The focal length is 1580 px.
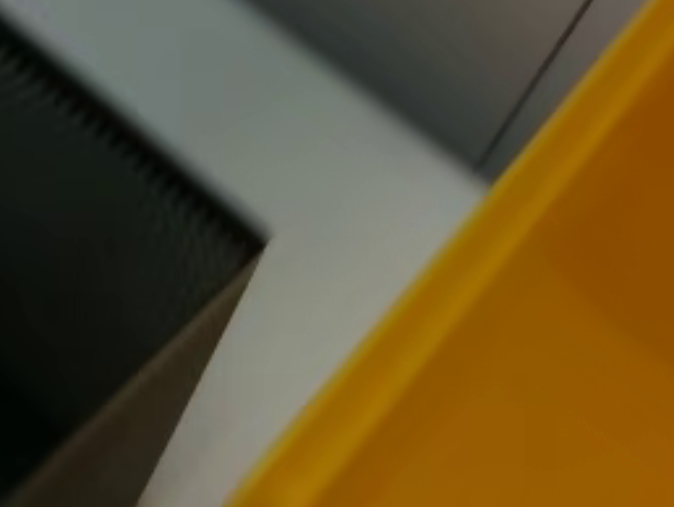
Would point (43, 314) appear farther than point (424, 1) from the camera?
No

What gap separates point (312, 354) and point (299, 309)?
1.3 centimetres

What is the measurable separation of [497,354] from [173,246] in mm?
150

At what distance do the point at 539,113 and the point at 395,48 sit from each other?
0.161ft

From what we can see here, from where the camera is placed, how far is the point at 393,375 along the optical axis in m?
0.284

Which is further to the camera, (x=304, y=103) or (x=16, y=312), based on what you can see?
(x=304, y=103)

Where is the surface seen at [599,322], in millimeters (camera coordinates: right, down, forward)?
(72, 19, 440)

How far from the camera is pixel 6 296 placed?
1.101ft

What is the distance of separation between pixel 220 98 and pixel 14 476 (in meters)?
0.136

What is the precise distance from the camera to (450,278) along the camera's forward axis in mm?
297

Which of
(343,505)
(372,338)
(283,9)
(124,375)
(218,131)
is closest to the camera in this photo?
(372,338)

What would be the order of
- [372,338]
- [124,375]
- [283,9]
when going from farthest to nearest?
[283,9]
[124,375]
[372,338]

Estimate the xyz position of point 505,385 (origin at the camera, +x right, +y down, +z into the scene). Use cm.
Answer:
(4.4, 3.5, 41.7)

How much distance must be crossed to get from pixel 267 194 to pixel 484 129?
0.293 feet

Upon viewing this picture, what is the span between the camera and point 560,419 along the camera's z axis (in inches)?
16.45

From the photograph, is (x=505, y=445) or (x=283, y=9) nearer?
(x=505, y=445)

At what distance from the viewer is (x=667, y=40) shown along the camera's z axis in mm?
355

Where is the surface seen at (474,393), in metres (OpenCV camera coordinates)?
(0.036, 0.036, 0.413)

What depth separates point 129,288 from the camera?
30.9 cm

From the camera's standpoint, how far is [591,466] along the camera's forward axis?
1.355ft

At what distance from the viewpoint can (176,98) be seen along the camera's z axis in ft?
1.430

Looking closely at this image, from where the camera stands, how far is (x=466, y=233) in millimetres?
301
